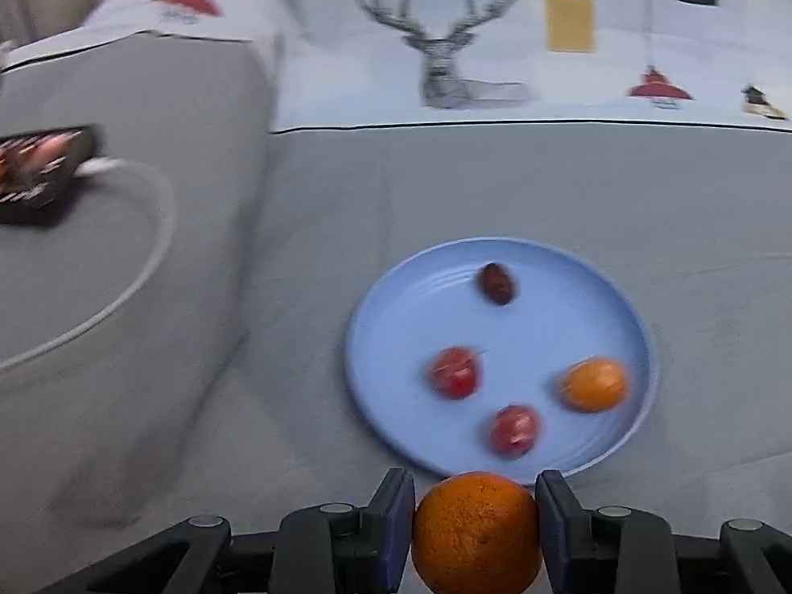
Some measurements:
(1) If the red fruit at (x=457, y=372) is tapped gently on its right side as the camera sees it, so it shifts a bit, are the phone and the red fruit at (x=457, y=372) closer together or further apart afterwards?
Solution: Closer together
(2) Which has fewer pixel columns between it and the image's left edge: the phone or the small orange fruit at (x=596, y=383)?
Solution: The phone
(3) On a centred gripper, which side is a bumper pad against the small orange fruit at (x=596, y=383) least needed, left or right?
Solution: Left
